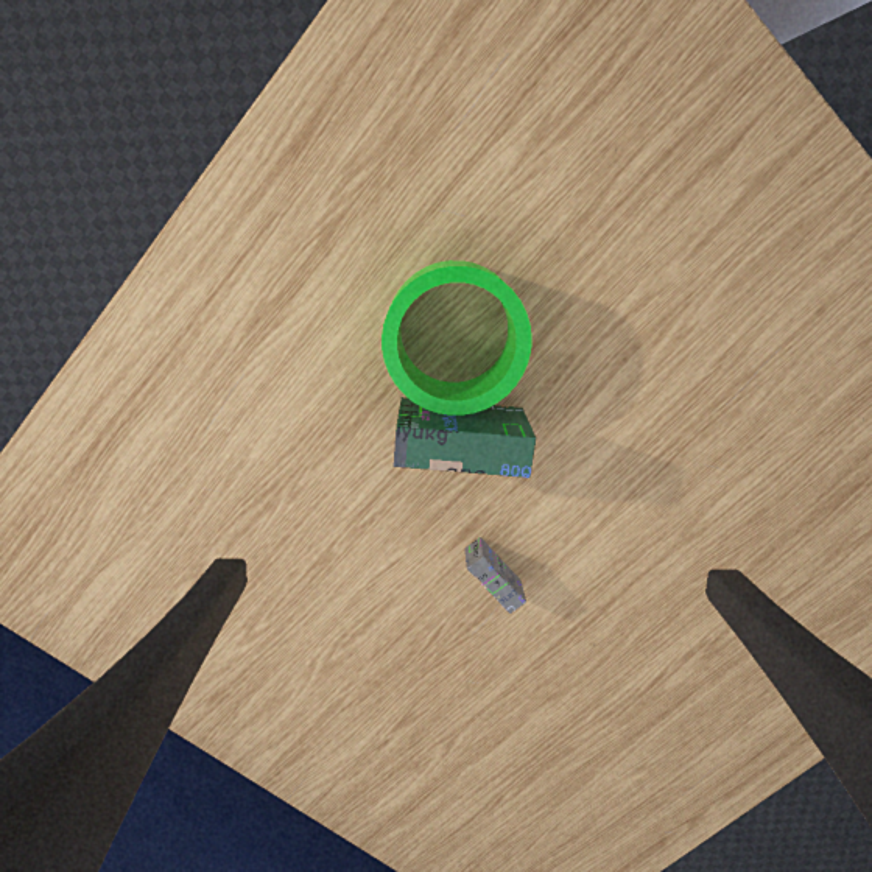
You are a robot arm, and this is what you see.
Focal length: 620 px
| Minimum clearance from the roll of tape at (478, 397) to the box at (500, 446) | 0.4 centimetres |
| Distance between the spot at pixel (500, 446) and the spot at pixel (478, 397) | 3.5 centimetres |
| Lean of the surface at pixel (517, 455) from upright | 90° |
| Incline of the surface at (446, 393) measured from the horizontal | 89° |
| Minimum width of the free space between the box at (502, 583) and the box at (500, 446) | 8.1 centimetres |
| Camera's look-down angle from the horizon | 70° |
